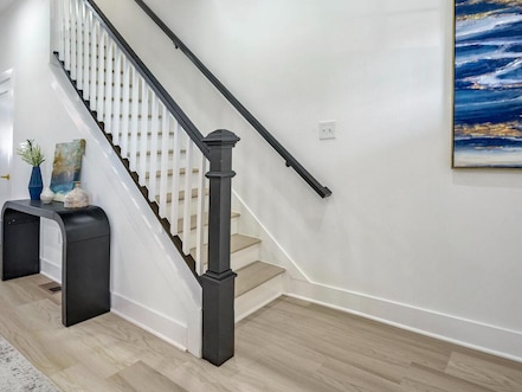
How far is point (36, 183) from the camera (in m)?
3.160
